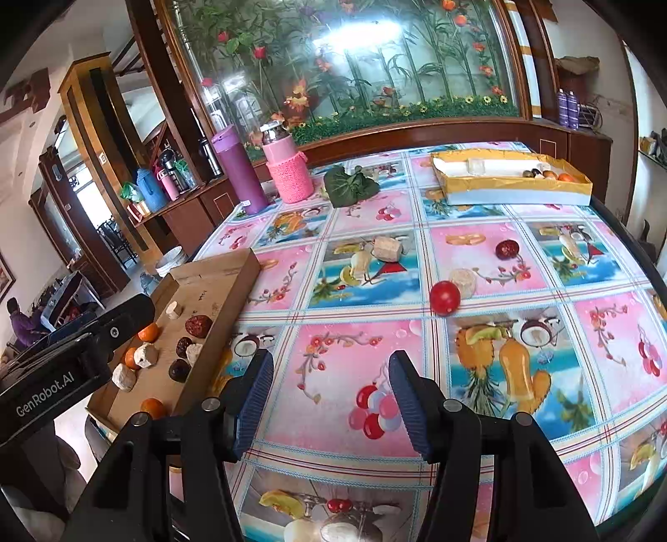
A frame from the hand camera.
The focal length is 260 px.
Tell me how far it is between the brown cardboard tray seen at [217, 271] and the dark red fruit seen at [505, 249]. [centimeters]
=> My estimate is 41.2 cm.
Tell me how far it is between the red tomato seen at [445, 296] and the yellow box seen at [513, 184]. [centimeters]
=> My estimate is 24.4 cm.
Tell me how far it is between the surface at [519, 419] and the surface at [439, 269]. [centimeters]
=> My estimate is 22.1 cm.
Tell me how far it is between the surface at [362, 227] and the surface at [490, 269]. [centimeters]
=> My estimate is 19.7 cm.
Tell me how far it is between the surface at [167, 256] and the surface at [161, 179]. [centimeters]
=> My estimate is 72.5 cm.
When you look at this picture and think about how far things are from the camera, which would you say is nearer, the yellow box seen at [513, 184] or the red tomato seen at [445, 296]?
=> The red tomato is nearer the lens.
